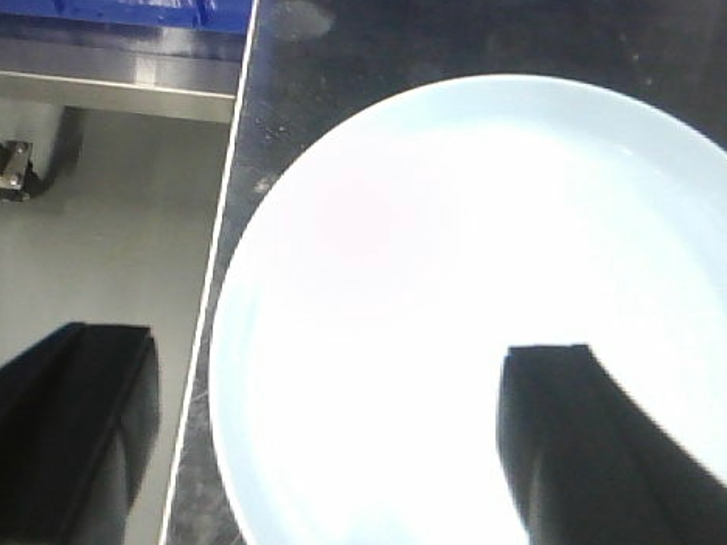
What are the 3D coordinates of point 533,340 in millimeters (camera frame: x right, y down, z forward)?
(53, 21, 247)

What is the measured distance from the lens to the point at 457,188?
0.264 meters

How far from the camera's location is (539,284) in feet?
0.844

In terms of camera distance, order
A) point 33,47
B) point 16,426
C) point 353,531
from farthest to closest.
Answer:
point 33,47
point 353,531
point 16,426

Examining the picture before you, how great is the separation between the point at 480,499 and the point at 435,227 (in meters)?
0.086

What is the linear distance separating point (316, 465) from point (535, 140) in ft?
0.428

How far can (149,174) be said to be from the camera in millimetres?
1138

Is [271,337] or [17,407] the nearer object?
[17,407]

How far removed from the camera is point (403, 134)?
257 mm

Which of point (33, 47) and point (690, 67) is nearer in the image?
point (690, 67)

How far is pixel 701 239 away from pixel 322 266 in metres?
0.127

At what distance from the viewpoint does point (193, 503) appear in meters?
0.233

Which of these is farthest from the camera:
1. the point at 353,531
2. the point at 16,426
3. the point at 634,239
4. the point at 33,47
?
the point at 33,47

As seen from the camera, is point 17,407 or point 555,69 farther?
point 555,69

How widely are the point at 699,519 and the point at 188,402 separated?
0.184 m

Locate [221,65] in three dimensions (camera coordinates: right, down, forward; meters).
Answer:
(-0.136, -0.198, 0.719)

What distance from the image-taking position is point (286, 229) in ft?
0.806

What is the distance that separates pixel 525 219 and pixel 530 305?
0.030 meters

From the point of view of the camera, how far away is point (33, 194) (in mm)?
1112

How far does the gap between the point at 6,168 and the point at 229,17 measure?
1.579ft

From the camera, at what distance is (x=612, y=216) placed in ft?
0.873

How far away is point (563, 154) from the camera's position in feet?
0.883

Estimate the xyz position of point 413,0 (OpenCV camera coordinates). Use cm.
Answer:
(1.9, -10.3, 28.6)
